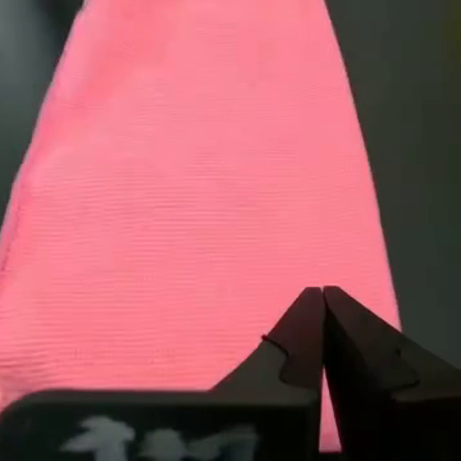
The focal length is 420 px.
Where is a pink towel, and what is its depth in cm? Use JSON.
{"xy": [194, 206], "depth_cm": 18.1}
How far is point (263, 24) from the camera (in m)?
0.23
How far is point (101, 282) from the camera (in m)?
0.16
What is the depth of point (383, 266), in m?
0.17
